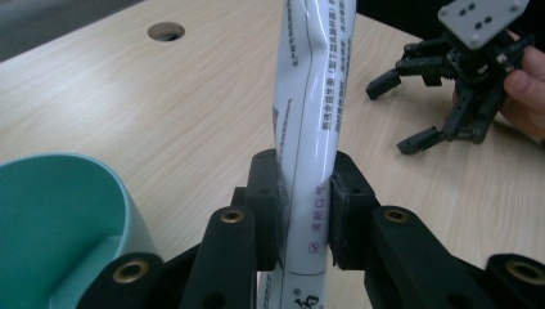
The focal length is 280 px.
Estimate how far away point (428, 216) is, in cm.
26.1
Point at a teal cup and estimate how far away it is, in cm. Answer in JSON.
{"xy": [72, 224], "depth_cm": 17.9}
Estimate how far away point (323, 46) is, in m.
0.087
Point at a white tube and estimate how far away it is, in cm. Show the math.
Pixel: (316, 19)
Edge pixels: (277, 151), (334, 157)
Apparent size = sqrt((334 - 277)**2 + (157 - 151)**2) = 57 px
Real size ~ 1.9 cm
Distance = focal length * real size / apparent size = 280 * 1.9 / 57 = 9.3 cm
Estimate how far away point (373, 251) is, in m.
0.075
